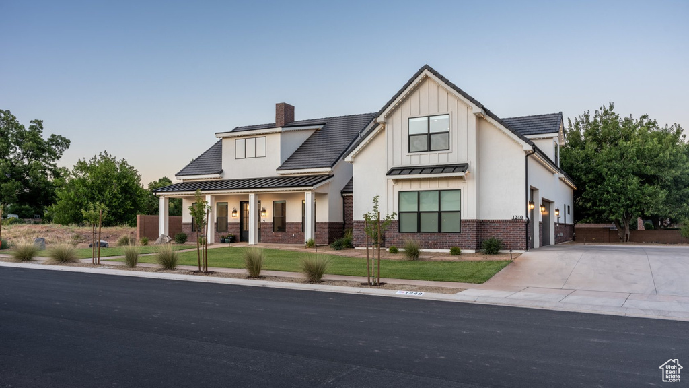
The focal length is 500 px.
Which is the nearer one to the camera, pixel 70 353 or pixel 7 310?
pixel 70 353

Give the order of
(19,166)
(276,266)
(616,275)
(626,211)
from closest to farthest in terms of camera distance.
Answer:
(616,275), (276,266), (626,211), (19,166)

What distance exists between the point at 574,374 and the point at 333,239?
75.6ft

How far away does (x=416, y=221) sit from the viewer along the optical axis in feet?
76.5

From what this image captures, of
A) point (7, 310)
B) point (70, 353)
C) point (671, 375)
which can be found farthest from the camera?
point (7, 310)

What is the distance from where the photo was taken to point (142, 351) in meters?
7.10

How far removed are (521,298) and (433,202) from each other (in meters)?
10.9

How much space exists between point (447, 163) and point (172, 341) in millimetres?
17077

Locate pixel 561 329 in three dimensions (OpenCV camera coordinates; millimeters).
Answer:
(3884, 2415, 8906)

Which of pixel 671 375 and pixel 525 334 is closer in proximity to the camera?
pixel 671 375

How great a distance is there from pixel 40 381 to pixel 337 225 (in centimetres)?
2372

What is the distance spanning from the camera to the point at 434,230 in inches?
902

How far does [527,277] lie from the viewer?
15820mm

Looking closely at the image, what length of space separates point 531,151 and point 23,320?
19.2 metres

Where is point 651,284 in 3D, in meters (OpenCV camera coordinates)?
(8.72, 2.57, 14.13)

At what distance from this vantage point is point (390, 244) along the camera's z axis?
23922mm

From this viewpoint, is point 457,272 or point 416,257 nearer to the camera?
point 457,272

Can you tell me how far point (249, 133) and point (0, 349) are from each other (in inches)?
983

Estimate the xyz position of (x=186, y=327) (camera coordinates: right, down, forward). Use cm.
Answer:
(-280, 237, 883)

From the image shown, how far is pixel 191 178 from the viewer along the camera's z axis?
34031 millimetres

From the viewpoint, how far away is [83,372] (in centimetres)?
610

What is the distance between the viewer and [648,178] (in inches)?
1426

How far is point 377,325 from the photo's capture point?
9.11 metres
